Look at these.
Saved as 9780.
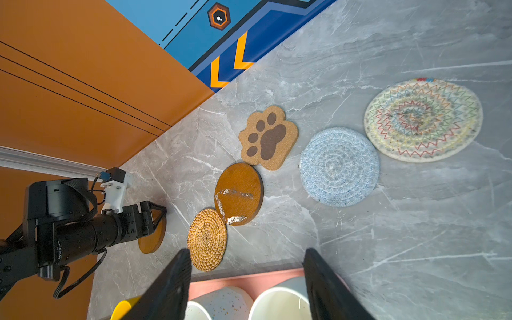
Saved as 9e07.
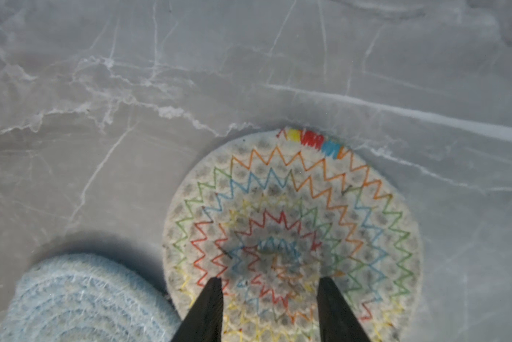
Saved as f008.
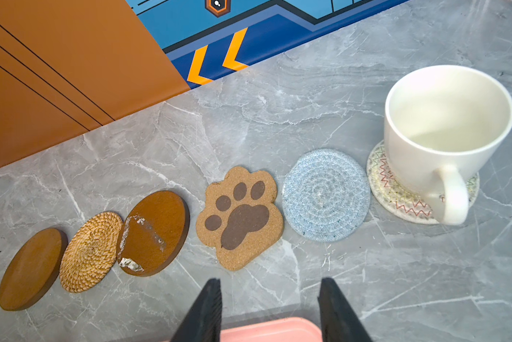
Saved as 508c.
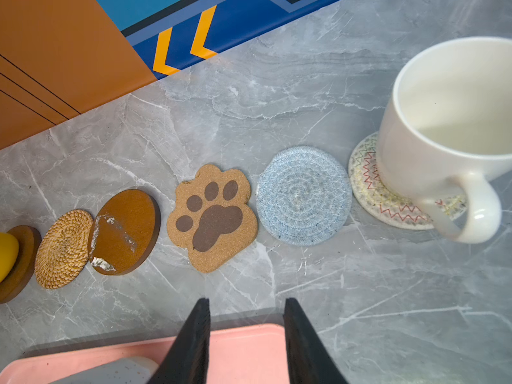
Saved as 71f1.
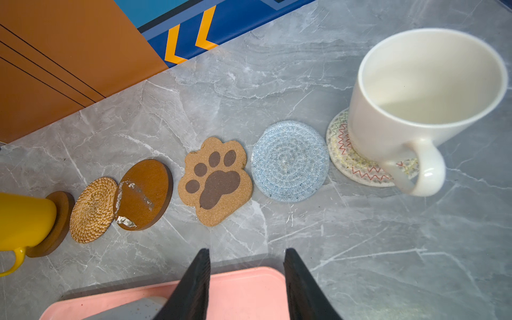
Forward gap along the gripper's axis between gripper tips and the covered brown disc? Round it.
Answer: 0.18 m more.
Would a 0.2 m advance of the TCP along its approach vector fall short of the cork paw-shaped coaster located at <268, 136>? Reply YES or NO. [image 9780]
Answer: YES
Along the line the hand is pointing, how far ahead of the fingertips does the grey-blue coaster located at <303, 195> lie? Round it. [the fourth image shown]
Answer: 0.15 m in the pointing direction.
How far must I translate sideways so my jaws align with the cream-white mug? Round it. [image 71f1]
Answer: Should be 0.16 m to the right.
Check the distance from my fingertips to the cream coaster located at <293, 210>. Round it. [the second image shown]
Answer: My estimate: 0.03 m.
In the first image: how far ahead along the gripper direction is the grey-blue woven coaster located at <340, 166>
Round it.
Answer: The grey-blue woven coaster located at <340, 166>: 0.16 m.
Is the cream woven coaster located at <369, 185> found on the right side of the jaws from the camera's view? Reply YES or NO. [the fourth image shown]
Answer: YES
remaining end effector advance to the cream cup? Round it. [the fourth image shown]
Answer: 0.11 m more.
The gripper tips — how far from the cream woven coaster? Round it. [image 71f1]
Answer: Distance is 0.18 m.
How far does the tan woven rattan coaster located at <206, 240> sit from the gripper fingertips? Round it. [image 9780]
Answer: Roughly 0.29 m.
